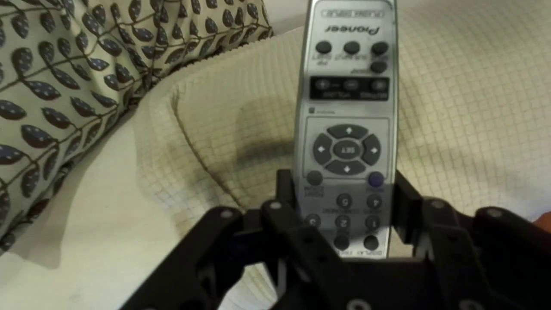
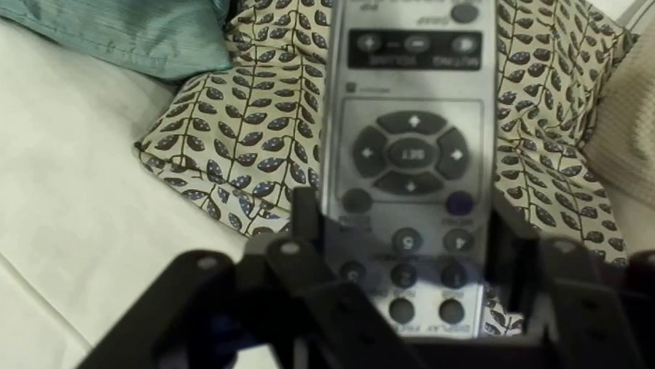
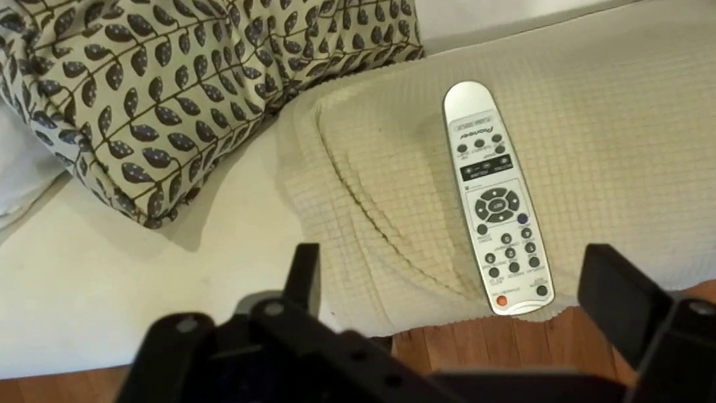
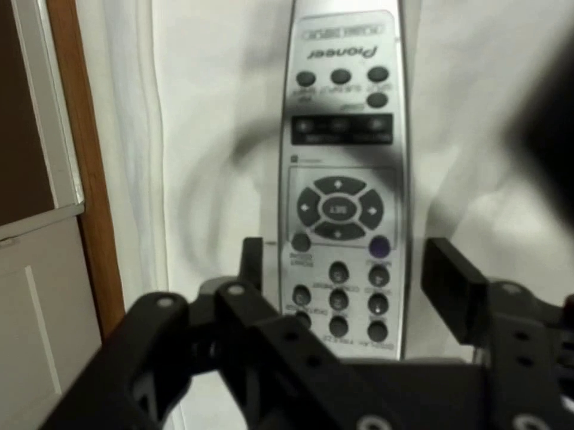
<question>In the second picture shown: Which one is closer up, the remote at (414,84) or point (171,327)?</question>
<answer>That would be point (171,327).</answer>
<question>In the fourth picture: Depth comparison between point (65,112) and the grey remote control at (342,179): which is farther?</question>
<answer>Point (65,112) is the more distant one.</answer>
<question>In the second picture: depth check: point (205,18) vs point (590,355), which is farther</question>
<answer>Point (205,18) is farther.</answer>
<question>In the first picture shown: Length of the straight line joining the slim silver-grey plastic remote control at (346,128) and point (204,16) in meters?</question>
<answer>Around 0.247 metres, point to point.</answer>
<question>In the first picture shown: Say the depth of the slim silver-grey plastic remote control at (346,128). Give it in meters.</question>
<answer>I'd estimate 0.141 metres.</answer>
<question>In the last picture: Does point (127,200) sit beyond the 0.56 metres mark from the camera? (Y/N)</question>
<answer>N.</answer>
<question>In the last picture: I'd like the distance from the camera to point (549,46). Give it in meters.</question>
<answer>I'd say 0.167 metres.</answer>
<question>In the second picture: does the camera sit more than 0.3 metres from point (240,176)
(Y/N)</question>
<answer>Y.</answer>
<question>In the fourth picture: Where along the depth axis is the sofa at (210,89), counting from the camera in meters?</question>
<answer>Its depth is about 0.185 metres.</answer>
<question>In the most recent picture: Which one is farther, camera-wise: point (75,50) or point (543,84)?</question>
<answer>The farther one is point (75,50).</answer>
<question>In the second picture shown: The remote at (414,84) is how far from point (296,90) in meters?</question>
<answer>approx 0.348 metres</answer>
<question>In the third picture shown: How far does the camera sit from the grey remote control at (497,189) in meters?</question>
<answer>I'd say 0.332 metres.</answer>
